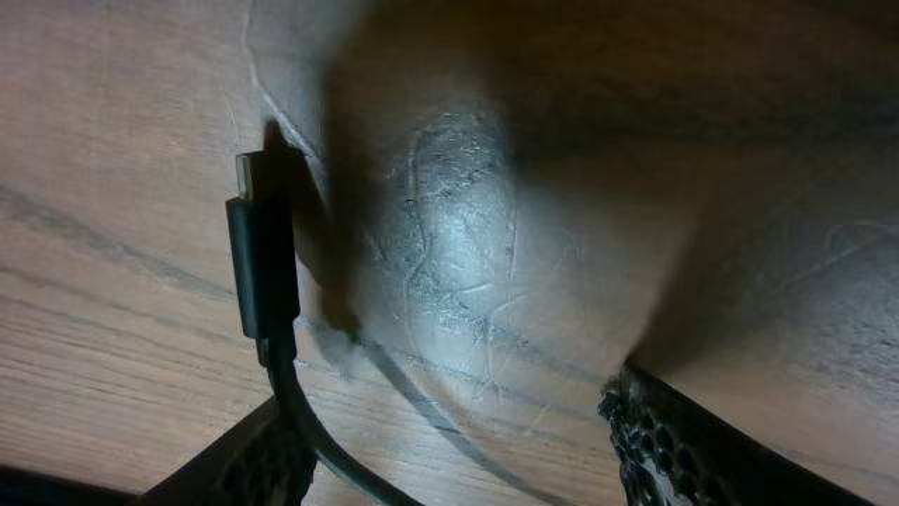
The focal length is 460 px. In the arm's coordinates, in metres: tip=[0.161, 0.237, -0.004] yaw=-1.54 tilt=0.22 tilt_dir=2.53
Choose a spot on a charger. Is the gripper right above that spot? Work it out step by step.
Charger: pixel (264, 267)
Going straight down, the gripper lands at: (451, 376)
Gap right in the image ≈ -0.027 m
Gap up in the image ≈ 0.040 m
Image right, in the arm's axes = (cos(yaw), sin(yaw)) = (cos(-1.54), sin(-1.54)) = (0.031, -1.000)
Image up, in the arm's axes = (-sin(yaw), cos(yaw)) = (1.000, 0.031)
Move = gap right · image right + gap up · image up = -0.027 · (0.031, -1.000) + 0.040 · (1.000, 0.031) = (0.039, 0.028) m
Goal = tip + move = (0.161, 0.237) + (0.039, 0.028) = (0.200, 0.265) m
Distance to move = √(0.039² + 0.028²) = 0.048 m
Lined up (within 0.02 m)? 0.048 ≥ 0.02, so no
